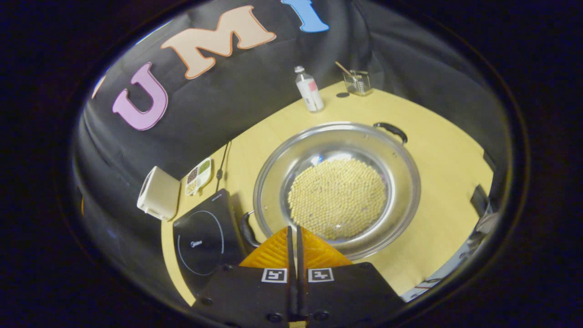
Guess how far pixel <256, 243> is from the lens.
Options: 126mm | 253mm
253mm

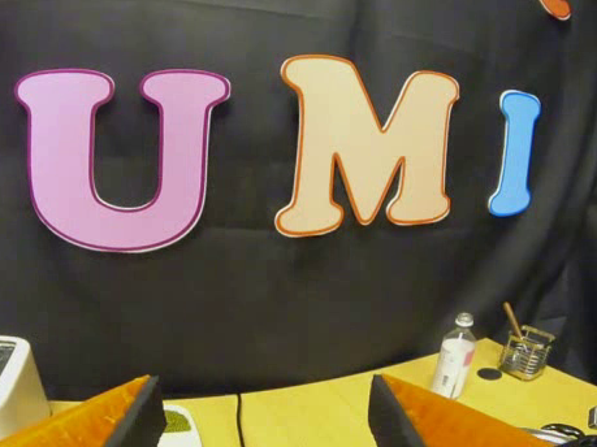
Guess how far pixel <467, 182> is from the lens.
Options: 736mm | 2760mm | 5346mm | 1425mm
736mm

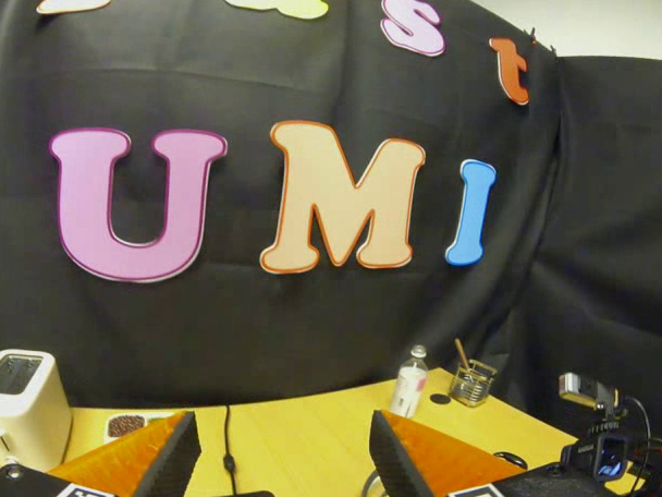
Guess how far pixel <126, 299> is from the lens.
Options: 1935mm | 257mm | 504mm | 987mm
504mm

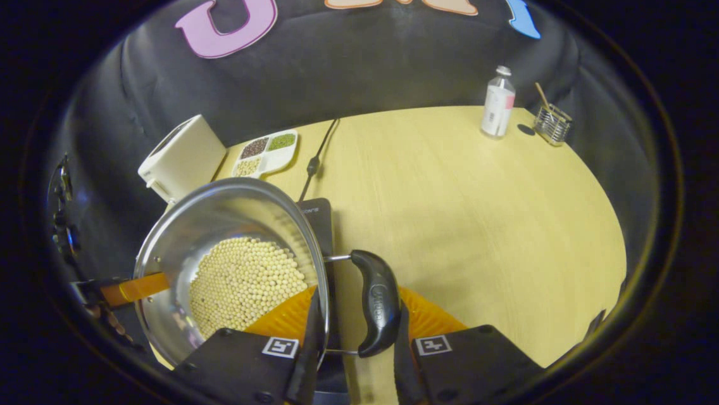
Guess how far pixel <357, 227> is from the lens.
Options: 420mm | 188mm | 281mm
281mm

